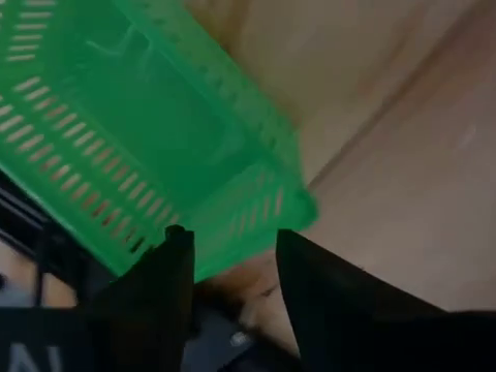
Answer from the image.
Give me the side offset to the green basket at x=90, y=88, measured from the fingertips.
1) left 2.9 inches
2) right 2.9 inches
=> 1
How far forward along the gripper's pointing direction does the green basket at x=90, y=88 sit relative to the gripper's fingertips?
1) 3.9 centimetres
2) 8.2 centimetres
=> 2
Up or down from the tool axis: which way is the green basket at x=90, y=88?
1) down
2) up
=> 2
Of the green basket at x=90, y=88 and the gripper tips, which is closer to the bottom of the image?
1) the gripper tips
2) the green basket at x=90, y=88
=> 1
